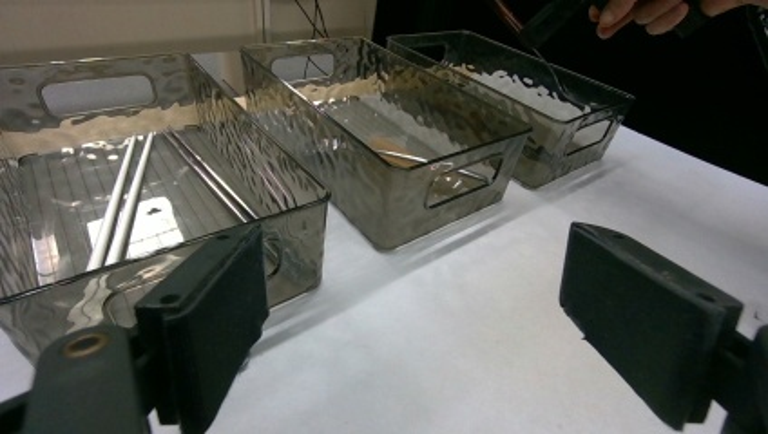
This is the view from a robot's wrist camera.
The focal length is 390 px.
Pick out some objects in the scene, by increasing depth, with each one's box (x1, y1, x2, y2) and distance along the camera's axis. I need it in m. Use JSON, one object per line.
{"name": "white chopstick", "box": [87, 136, 136, 271], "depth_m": 0.251}
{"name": "white chopstick", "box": [105, 132, 154, 266], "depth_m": 0.271}
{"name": "clear gray plastic bin", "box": [0, 54, 330, 360], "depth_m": 0.351}
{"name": "clear gray plastic bin", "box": [243, 38, 531, 250], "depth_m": 0.421}
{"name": "clear gray plastic bin", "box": [388, 31, 634, 188], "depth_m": 0.595}

